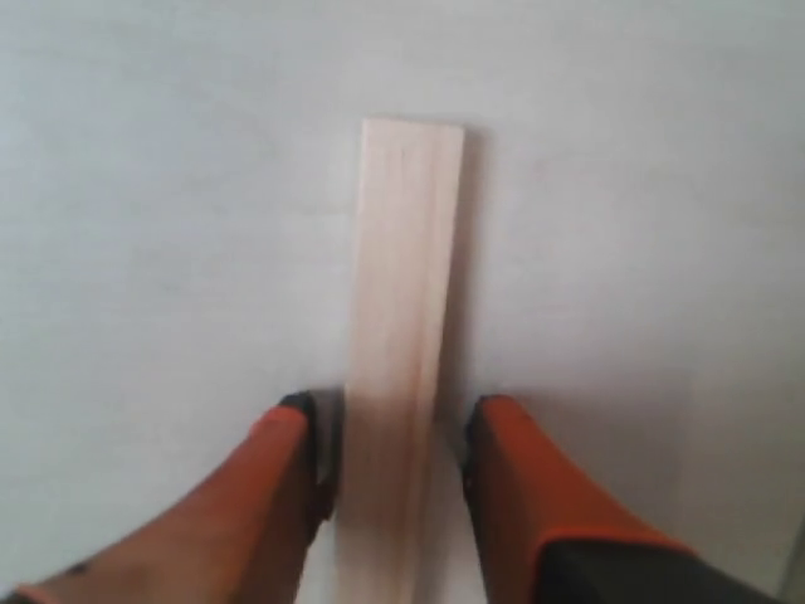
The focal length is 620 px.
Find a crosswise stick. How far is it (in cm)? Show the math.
Position in the image: (411, 160)
Endpoints: (350, 360), (436, 366)
Size in the image = sqrt((436 - 350)**2 + (366 - 360)**2) = 86 px
Actual size ~ 1.5 cm
Distance from the camera = focal length * actual size / size in the image = 620 * 1.5 / 86 = 10.8 cm
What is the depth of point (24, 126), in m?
0.109
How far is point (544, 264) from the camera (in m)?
0.119
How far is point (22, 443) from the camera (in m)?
0.123
